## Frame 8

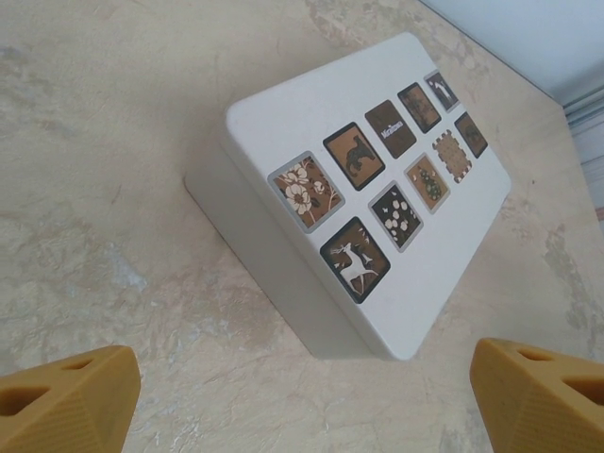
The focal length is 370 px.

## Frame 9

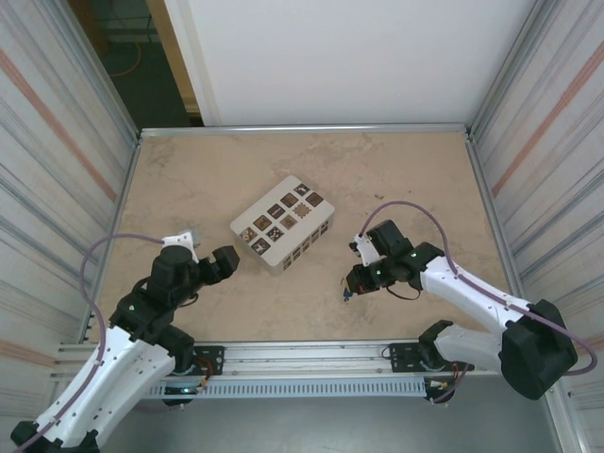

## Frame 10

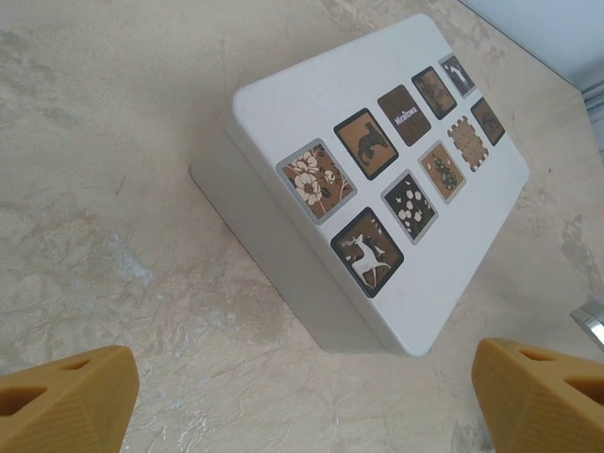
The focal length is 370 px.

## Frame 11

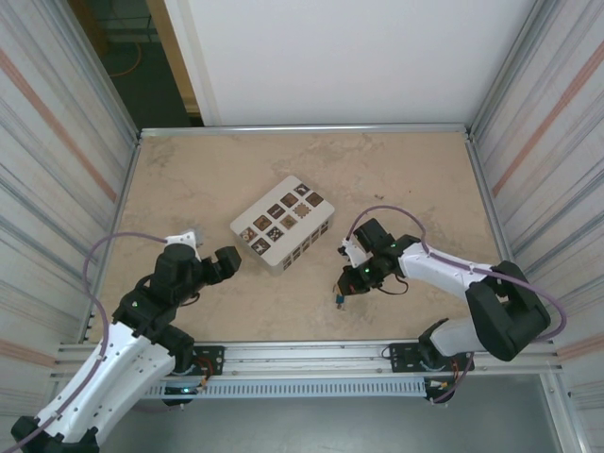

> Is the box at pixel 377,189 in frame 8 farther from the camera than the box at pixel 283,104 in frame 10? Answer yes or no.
Yes.
